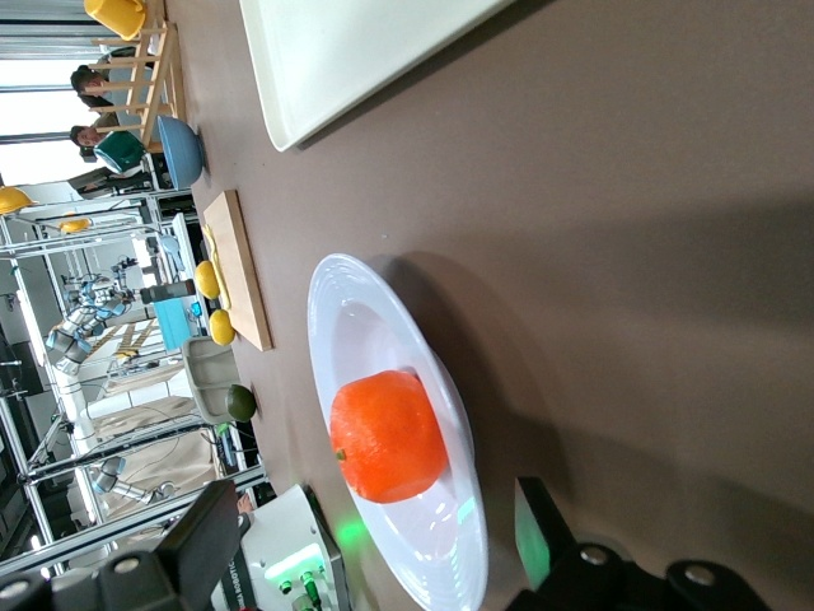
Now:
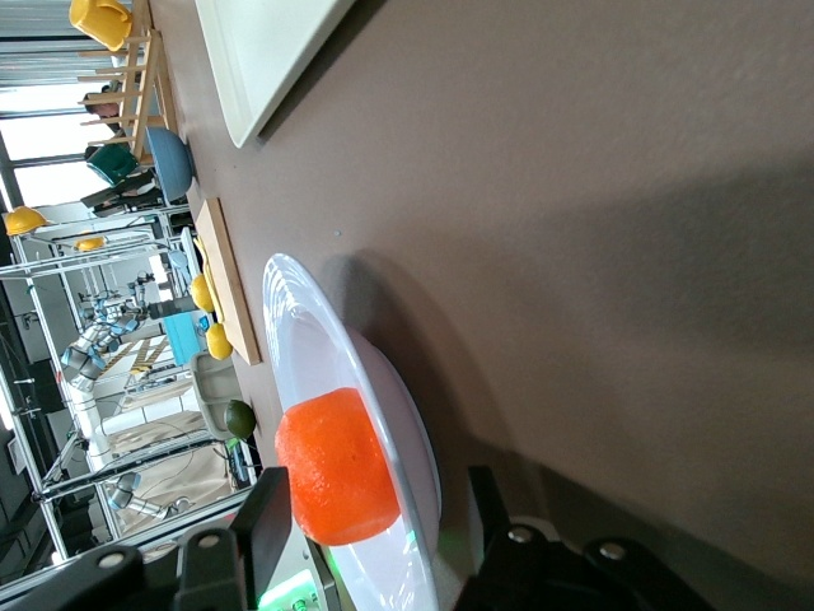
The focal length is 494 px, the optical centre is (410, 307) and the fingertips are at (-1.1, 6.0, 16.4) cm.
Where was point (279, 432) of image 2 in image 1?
[335, 407]
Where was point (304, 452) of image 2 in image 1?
[363, 423]
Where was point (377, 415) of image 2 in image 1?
[442, 390]
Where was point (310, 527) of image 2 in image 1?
[365, 486]
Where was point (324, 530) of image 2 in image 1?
[378, 488]
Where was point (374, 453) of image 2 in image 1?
[421, 425]
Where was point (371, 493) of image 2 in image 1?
[419, 457]
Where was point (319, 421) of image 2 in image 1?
[375, 398]
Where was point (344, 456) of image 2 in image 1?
[397, 427]
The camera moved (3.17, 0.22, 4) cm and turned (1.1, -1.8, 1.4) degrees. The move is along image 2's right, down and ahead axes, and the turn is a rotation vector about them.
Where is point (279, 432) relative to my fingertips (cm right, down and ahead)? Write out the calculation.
In image 1: (335, 407)
Lens distortion: small
With the camera's turn undone = (335, 407) rotated by (-1.1, 1.8, -1.4) degrees = (353, 418)
Disparity in x = 353 - 279 = 74 px
Pixels from centre = 353 - 410 = -57 px
Depth = (focal length * move right - pixels from centre * move ahead) / disparity = (494 * 3.17 - (-57) * 4) / 74 = (1565.98 - (-228)) / 74 = 1793.98 / 74 = 24.2 cm
Right of the camera = (x - centre x) * depth / focal length = (279 - 410) * 24.2 / 494 = -6.4 cm
Down from the camera = (y - centre y) * depth / focal length = (432 - 307) * 24.2 / 494 = 6.1 cm
From the fingertips = (right, down, depth) - fingertips = (-6.4, 6.1, 24.2) - (-1.1, 6.0, 16.4) = (-5.3, 0.1, 7.8) cm
Would closing now pinch that exact spot? no
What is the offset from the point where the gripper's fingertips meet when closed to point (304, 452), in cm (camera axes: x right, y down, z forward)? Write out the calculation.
In image 1: (363, 423)
Lens distortion: small
With the camera's turn undone = (363, 423) rotated by (-1.1, 1.8, -1.4) degrees = (381, 434)
Disparity in x = 381 - 304 = 77 px
Pixels from centre = 381 - 410 = -29 px
Depth = (focal length * move right - pixels from centre * move ahead) / disparity = (494 * 3.17 - (-29) * 4) / 77 = (1565.98 - (-116)) / 77 = 1681.98 / 77 = 21.8 cm
Right of the camera = (x - centre x) * depth / focal length = (304 - 410) * 21.8 / 494 = -4.7 cm
Down from the camera = (y - centre y) * depth / focal length = (452 - 307) * 21.8 / 494 = 6.4 cm
From the fingertips = (right, down, depth) - fingertips = (-4.7, 6.4, 21.8) - (-1.1, 6.0, 16.4) = (-3.6, 0.4, 5.4) cm
Would closing now pinch that exact spot? no
